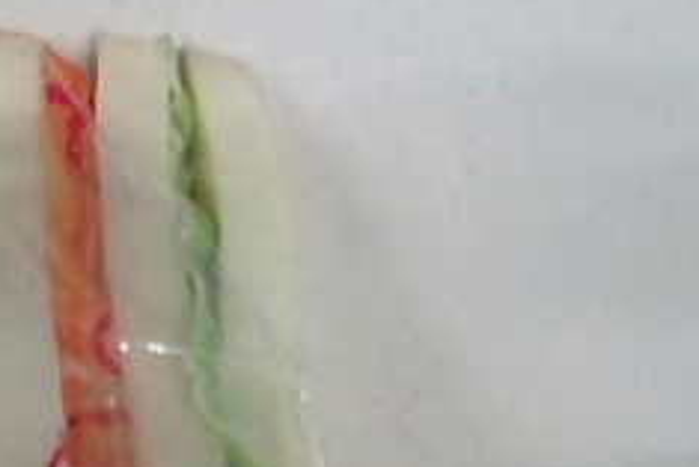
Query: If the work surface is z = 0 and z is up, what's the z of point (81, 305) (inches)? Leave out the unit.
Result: 2.2
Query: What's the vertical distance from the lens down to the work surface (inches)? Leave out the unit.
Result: 8.3
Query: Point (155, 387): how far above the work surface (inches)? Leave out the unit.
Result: 2.5
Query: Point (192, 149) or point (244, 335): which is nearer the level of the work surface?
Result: point (192, 149)
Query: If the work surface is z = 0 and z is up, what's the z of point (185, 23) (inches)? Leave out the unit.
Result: 0.0
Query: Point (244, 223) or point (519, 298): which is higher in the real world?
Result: point (244, 223)
